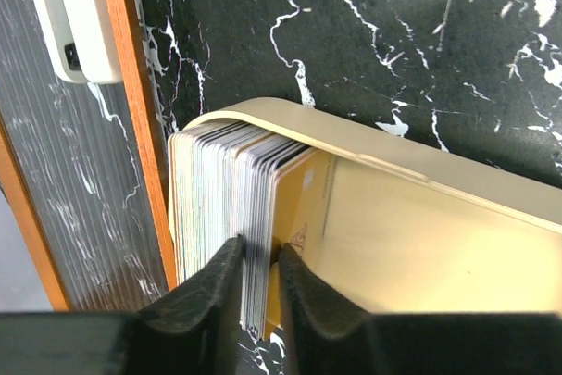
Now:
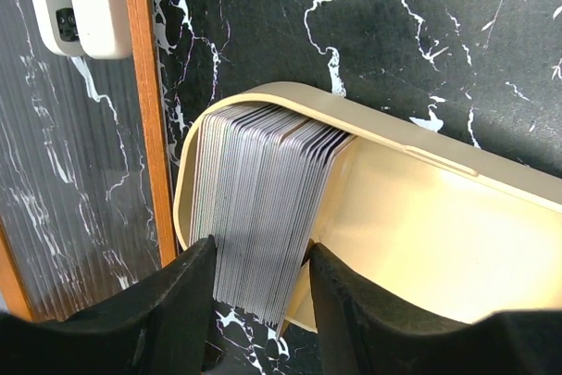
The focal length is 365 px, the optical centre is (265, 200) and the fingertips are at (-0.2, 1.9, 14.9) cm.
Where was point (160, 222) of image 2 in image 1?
[159, 228]
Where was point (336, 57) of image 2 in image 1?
[302, 69]
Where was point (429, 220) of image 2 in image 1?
[406, 226]
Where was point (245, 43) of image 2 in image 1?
[223, 61]
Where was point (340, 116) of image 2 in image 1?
[298, 128]
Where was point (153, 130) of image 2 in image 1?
[145, 144]
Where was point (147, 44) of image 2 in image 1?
[134, 69]
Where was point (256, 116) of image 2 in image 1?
[224, 132]
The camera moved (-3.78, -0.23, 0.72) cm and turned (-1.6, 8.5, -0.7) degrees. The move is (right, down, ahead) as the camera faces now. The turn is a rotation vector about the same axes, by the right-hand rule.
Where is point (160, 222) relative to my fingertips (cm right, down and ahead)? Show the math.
Match in image 1: (159, 228)
Lens distortion: small
Corrected for the turn = (159, 228) rotated by (1.6, -8.5, 0.7) degrees = (97, 217)
Shift in x = 97 - 160 = -63 px
Pixels from centre = 97 - 265 = -168 px
Depth = (focal length * move right - pixels from centre * move ahead) / shift = (365 * (-3.78) - (-168) * 0.72) / (-63) = (-1379.7 - (-120.96)) / (-63) = -1258.74 / (-63) = 20.0 cm
Right of the camera = (x - centre x) * depth / focal length = (160 - 265) * 20.0 / 365 = -5.8 cm
Down from the camera = (y - centre y) * depth / focal length = (222 - 200) * 20.0 / 365 = 1.2 cm
Offset = (right, down, depth) - fingertips = (-5.8, 1.2, 20.0) - (-0.2, 1.9, 14.9) = (-5.6, -0.7, 5.1) cm
Is that point where the fingertips would close? no
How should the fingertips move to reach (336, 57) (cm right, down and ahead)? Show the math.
Match in image 1: (302, 69)
Lens distortion: small
Corrected for the turn = (302, 69) rotated by (1.6, -8.5, 0.7) degrees = (249, 58)
Shift in x = 249 - 336 = -87 px
Pixels from centre = 249 - 265 = -16 px
Depth = (focal length * move right - pixels from centre * move ahead) / shift = (365 * (-3.78) - (-16) * 0.72) / (-87) = (-1379.7 - (-11.52)) / (-87) = -1368.18 / (-87) = 15.7 cm
Right of the camera = (x - centre x) * depth / focal length = (336 - 265) * 15.7 / 365 = 3.1 cm
Down from the camera = (y - centre y) * depth / focal length = (57 - 200) * 15.7 / 365 = -6.2 cm
Offset = (right, down, depth) - fingertips = (3.1, -6.2, 15.7) - (-0.2, 1.9, 14.9) = (3.3, -8.1, 0.8) cm
Is that point where the fingertips would close? no
